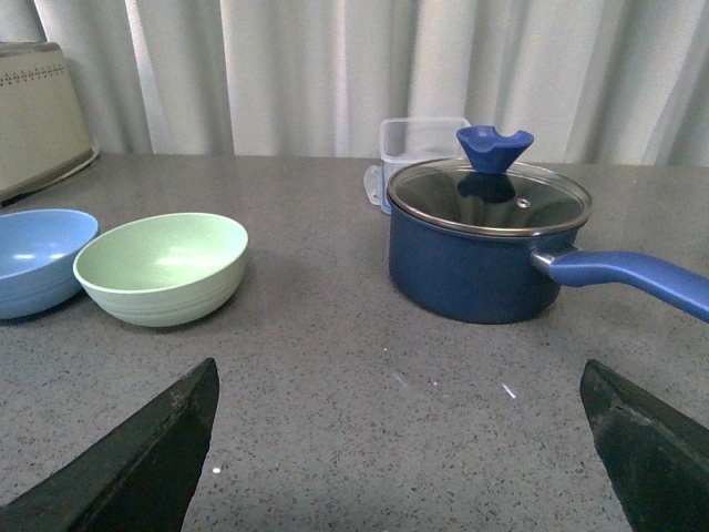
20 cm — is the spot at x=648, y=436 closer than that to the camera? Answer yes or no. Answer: yes
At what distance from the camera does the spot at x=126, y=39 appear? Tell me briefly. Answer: The camera is 70.4 cm from the spot at x=126, y=39.
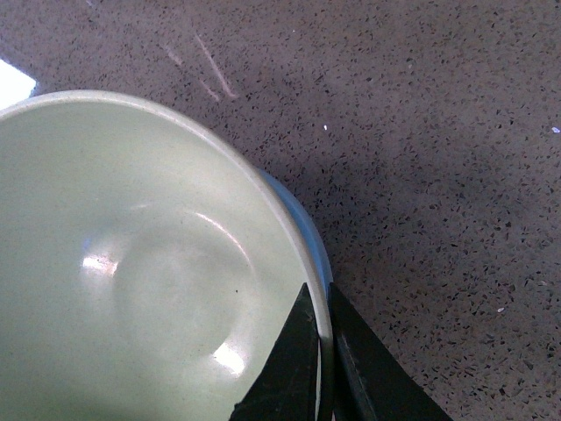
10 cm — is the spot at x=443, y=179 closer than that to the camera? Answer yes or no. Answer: no
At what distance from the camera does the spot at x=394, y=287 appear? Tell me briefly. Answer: The camera is 18.5 cm from the spot at x=394, y=287.
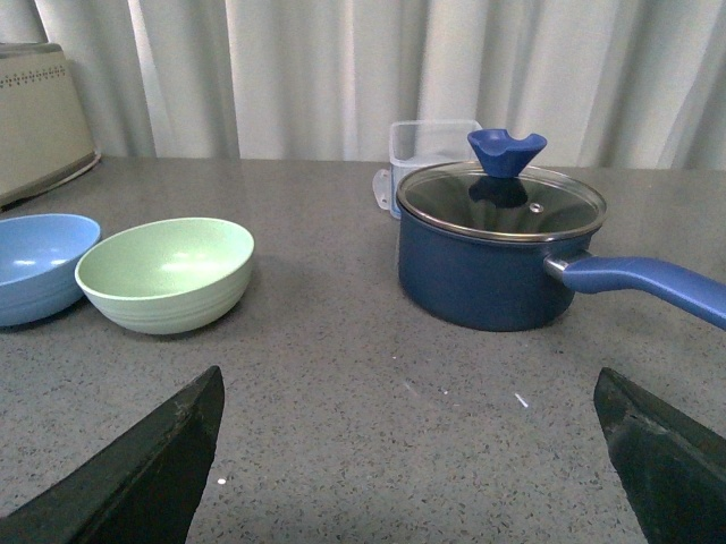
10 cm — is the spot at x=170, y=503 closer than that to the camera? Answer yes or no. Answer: yes
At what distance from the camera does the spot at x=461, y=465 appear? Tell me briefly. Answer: The camera is 26.0 cm from the spot at x=461, y=465.
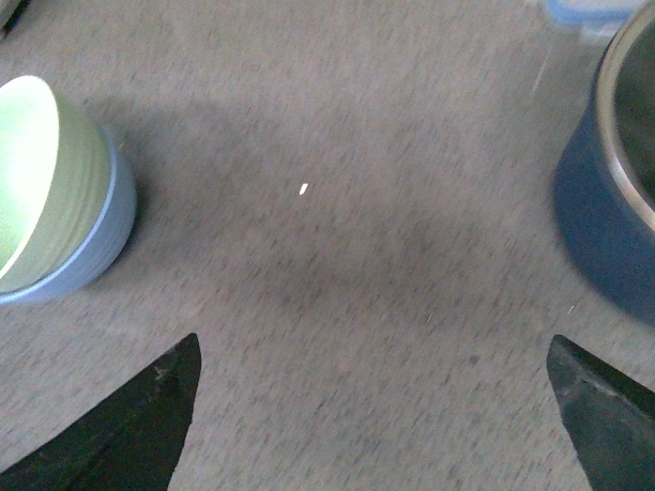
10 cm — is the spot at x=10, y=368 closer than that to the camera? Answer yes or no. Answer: no
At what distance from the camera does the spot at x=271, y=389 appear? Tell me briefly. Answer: The camera is 25.3 cm from the spot at x=271, y=389.
